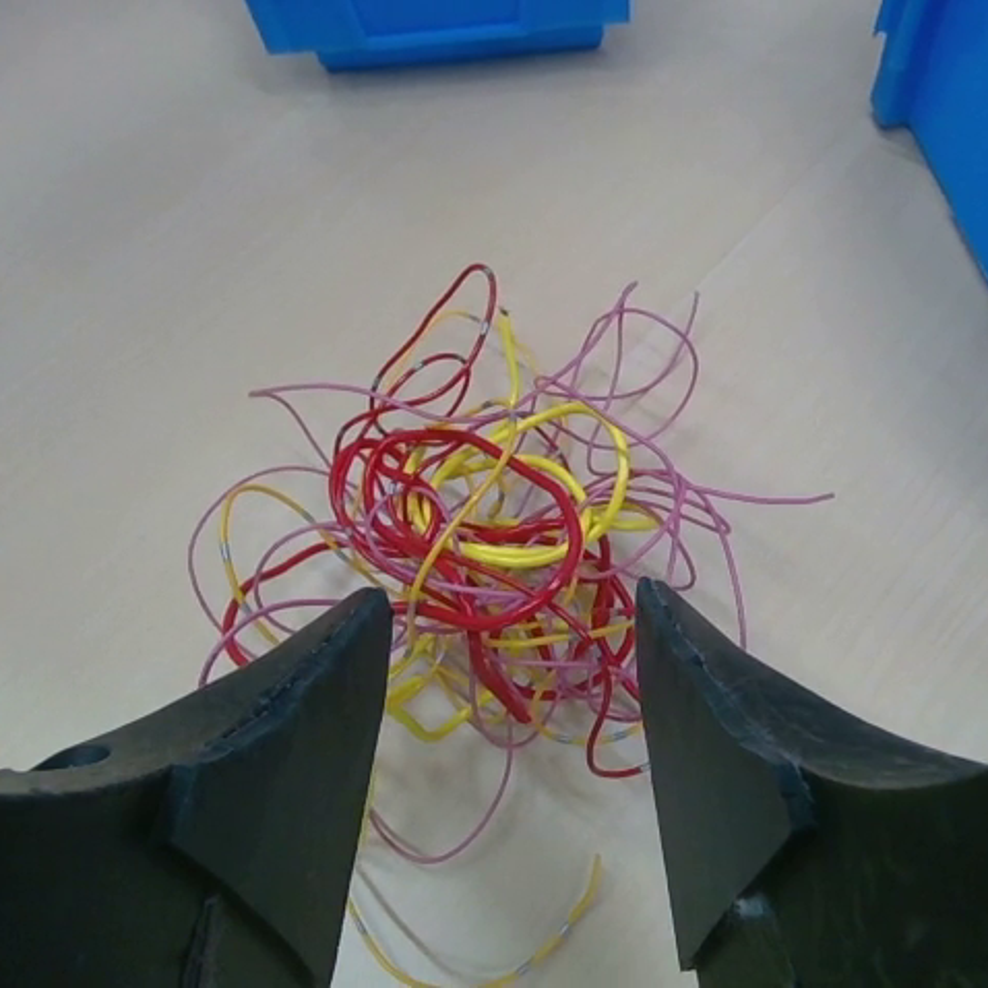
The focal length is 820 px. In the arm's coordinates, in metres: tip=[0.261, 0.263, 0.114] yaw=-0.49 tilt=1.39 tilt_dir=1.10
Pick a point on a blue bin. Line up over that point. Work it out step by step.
Blue bin: at (354, 32)
Where the gripper would land: (562, 729)
Gap right in the image ≈ -0.073 m
Gap up in the image ≈ 0.269 m
Image right, in the arm's axes = (cos(yaw), sin(yaw)) = (cos(-0.49), sin(-0.49)) = (0.882, -0.471)
Image up, in the arm's axes = (-sin(yaw), cos(yaw)) = (0.471, 0.882)
Move = gap right × image right + gap up × image up = -0.073 × (0.882, -0.471) + 0.269 × (0.471, 0.882) = (0.062, 0.272) m
Goal = tip + move = (0.261, 0.263) + (0.062, 0.272) = (0.323, 0.535) m
Length of the move = √(0.062² + 0.272²) = 0.279 m
Lined up to begin with (within 0.02 m)? 0.279 ≥ 0.02, so no
